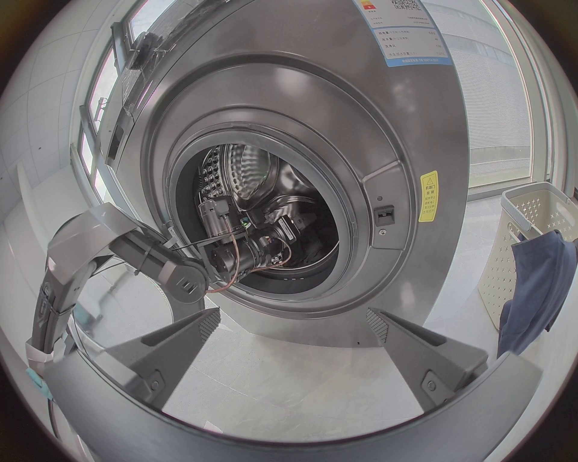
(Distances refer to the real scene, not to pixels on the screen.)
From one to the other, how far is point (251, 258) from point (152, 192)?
237 mm

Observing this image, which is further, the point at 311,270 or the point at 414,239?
the point at 311,270

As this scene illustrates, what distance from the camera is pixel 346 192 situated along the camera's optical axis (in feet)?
0.51

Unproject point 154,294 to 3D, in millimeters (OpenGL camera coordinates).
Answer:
(-293, -139, -262)

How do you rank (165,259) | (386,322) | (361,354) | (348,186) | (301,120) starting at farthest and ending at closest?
(361,354), (165,259), (348,186), (301,120), (386,322)

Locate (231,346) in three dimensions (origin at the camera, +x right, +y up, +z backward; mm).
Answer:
(-243, -499, -550)

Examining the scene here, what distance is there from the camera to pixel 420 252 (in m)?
0.16

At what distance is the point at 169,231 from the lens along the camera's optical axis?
29.6cm

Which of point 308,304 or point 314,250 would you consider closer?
point 308,304

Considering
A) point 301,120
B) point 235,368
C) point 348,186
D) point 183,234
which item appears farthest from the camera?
point 235,368

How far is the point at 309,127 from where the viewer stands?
12.8 cm

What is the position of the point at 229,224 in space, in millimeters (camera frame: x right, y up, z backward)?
(-89, 10, -227)

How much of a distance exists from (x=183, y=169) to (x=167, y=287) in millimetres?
165

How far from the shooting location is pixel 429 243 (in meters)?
0.15

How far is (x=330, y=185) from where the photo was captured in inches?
5.95

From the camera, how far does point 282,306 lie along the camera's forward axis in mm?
336

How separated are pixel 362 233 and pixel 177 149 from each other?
268 millimetres

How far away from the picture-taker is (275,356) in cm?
47.0

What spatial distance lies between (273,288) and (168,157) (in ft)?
1.03

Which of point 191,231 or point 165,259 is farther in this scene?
point 191,231

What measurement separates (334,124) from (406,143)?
0.07m

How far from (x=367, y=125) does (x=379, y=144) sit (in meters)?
0.02

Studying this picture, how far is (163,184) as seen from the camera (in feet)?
0.73
